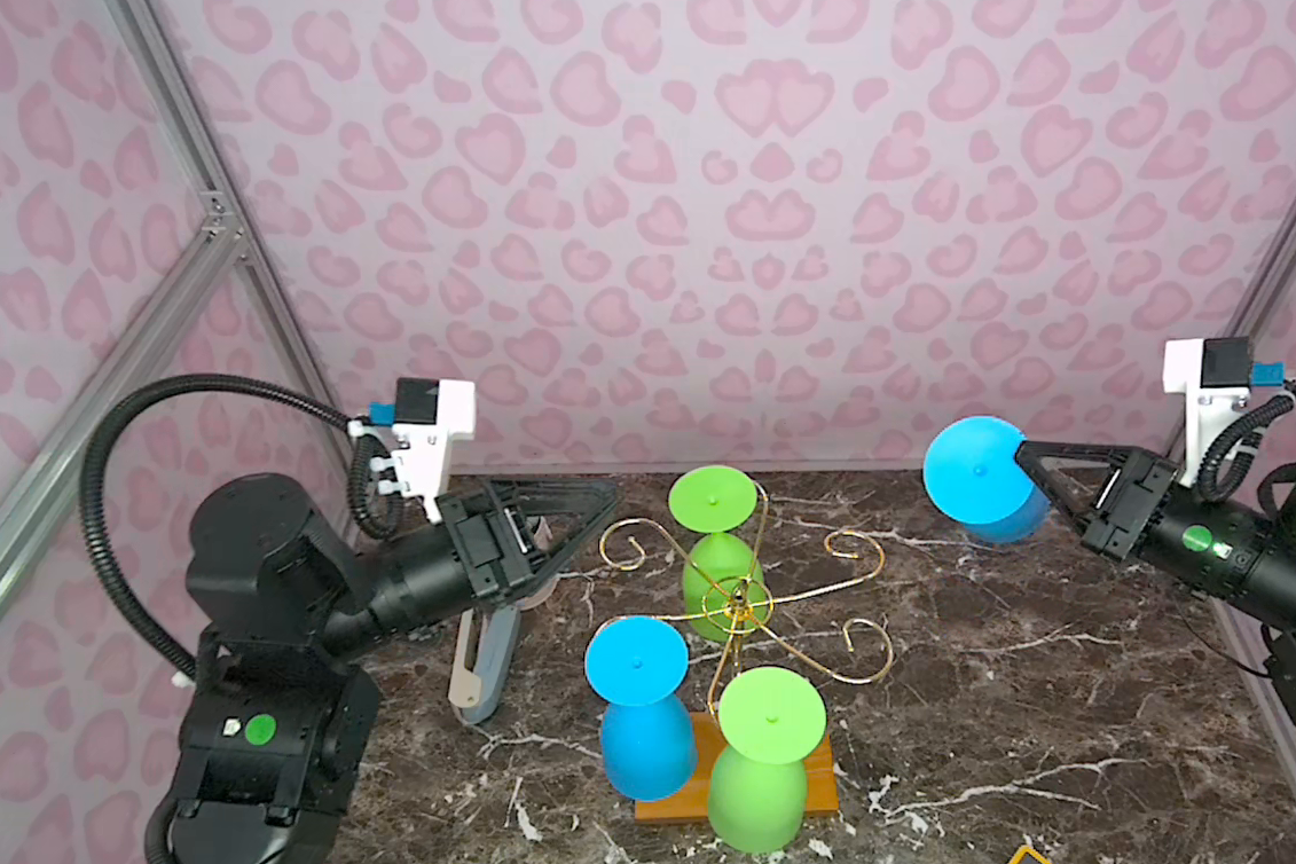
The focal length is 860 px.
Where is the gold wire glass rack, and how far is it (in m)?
(745, 603), 0.687 m
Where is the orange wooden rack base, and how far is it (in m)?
(821, 777), 0.918 m
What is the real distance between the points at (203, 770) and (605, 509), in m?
0.245
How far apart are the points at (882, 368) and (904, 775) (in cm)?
52.4
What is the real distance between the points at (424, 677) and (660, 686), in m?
0.512
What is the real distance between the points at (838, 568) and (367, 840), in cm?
63.0
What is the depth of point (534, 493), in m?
0.494
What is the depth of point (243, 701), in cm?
44.3
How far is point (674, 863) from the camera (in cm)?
87.8
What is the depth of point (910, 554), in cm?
112.9
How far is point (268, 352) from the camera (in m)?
1.054
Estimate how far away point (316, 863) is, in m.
0.435
